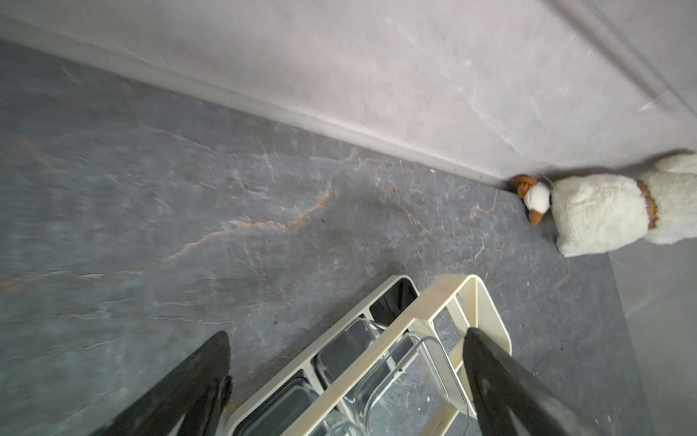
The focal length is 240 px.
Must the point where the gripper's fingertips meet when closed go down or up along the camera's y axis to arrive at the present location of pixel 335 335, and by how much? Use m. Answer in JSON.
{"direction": "down", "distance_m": 0.076}

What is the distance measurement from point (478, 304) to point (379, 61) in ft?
0.821

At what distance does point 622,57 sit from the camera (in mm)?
251

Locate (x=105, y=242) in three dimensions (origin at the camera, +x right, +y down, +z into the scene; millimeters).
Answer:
(-202, 26, 204)

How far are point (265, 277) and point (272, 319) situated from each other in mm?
40

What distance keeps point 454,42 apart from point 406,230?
0.211 meters

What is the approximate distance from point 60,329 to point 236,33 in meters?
0.268

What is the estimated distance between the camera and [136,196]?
22.0 cm

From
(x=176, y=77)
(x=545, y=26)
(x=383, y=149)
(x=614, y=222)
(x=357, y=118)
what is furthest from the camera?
(x=614, y=222)

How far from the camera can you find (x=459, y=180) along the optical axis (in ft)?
1.384

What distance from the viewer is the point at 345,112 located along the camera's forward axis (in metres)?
0.335

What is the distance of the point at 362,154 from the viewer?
1.127 feet

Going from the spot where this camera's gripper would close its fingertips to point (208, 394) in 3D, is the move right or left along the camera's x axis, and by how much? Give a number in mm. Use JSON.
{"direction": "left", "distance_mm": 47}

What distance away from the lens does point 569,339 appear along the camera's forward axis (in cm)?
45.6

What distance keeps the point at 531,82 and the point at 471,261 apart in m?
0.241

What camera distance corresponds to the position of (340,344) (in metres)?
0.267

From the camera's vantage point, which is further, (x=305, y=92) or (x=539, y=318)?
(x=539, y=318)

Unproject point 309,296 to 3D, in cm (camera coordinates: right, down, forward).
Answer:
(-4.2, 8.9, 26.6)

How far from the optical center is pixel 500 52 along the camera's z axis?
0.248m

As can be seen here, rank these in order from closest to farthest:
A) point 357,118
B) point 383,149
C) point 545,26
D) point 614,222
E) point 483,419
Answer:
point 483,419 < point 545,26 < point 357,118 < point 383,149 < point 614,222

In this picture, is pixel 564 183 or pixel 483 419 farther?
pixel 564 183

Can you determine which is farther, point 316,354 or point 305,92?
point 305,92

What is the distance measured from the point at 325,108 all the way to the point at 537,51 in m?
0.239

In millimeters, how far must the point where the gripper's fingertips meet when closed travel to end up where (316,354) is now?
181

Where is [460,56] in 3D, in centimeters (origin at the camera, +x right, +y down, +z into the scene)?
(11.6, -14.7, 25.3)

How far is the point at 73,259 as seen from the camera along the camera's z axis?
7.60 inches

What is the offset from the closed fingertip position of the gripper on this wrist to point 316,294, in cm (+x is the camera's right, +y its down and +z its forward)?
(-3.5, 3.9, 17.4)
